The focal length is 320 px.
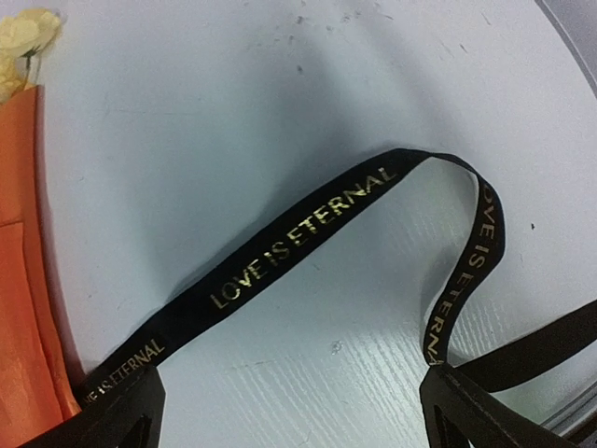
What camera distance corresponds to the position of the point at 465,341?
0.493 feet

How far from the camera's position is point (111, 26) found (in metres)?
0.178

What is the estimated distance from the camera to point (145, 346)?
174 mm

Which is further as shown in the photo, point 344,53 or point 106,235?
point 106,235

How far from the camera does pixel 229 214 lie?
0.167 m

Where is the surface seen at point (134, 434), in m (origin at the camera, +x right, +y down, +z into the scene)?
(-0.049, 0.065, 0.077)

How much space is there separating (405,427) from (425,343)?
0.059m

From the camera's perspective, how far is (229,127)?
0.166m

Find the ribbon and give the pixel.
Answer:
(308, 229)

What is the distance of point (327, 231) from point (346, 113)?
61 millimetres

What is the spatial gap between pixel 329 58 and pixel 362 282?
119 millimetres

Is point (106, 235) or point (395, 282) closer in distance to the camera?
point (395, 282)

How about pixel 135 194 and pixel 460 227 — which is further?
pixel 135 194

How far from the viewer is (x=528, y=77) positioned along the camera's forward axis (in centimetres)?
14.0

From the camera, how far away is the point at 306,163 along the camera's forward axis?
0.160m

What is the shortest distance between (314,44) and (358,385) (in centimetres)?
18.9

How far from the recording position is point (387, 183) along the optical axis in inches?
5.95

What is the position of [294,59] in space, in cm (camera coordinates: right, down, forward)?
(0.1, -9.0, 16.0)
